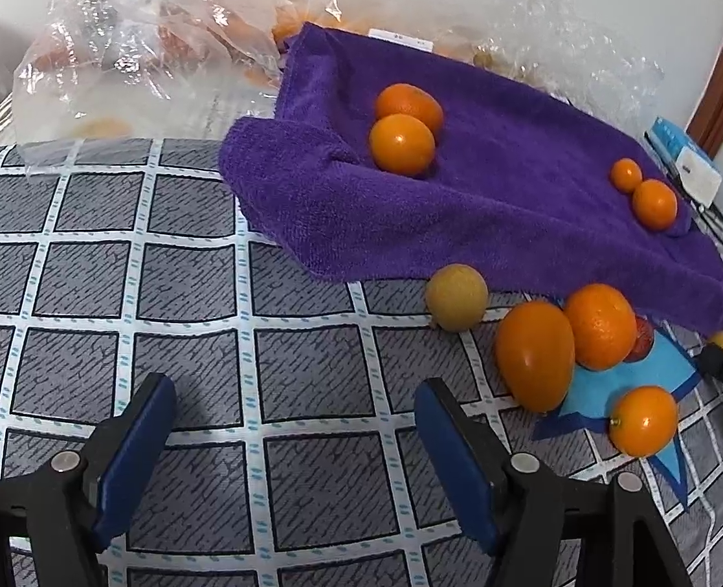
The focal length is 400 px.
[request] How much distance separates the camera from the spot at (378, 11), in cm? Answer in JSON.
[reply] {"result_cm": 29.8}
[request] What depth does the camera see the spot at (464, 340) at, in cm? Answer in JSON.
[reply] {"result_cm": 15.4}
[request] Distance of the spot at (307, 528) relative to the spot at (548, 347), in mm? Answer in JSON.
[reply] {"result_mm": 98}
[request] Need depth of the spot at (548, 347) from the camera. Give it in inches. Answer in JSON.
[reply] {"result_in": 5.1}
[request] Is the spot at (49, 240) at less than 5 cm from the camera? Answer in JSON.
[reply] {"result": false}
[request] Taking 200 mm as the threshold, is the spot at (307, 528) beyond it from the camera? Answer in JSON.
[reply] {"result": false}
